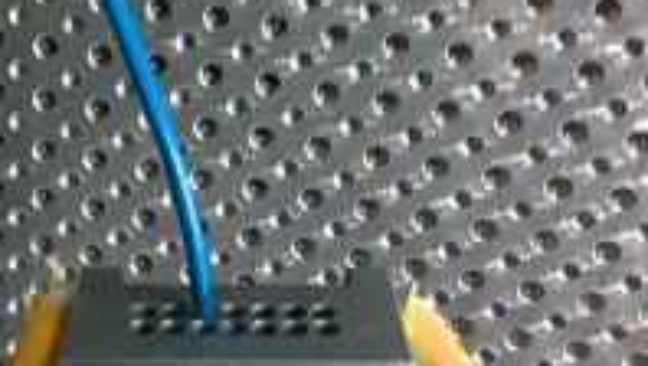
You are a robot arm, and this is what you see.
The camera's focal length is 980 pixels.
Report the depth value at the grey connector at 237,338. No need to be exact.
4 inches
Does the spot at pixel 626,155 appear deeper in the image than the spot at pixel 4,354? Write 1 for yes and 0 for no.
0
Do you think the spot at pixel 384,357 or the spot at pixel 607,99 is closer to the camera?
the spot at pixel 384,357
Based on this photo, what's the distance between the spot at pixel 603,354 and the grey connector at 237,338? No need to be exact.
11 inches
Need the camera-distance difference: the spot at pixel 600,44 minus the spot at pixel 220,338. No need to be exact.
8 inches
